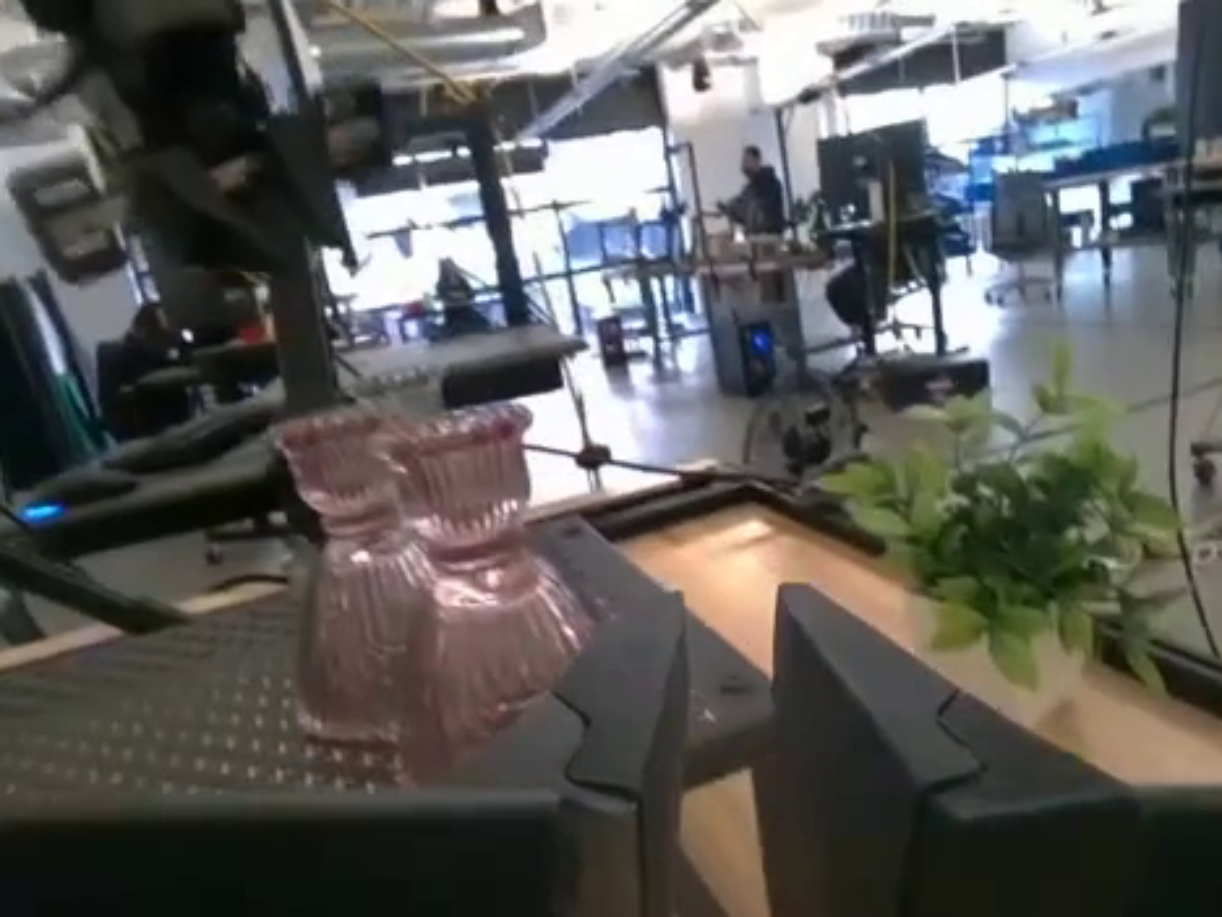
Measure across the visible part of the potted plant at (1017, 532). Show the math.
Real span ≈ 13.3 cm
Edges: (945, 406), (1089, 658)
Span in the image = √((1089 − 945)² + (658 − 406)²) = 290 px
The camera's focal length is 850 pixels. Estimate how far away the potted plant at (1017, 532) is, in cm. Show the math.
Depth = focal length × real span / span in the image = 850 × 13.3 / 290 = 39.0 cm
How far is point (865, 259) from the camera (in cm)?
462.0
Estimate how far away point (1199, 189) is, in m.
2.50
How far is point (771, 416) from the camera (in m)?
2.90
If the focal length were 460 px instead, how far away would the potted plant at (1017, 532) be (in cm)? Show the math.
Depth = focal length × real span / span in the image = 460 × 13.3 / 290 = 21.1 cm
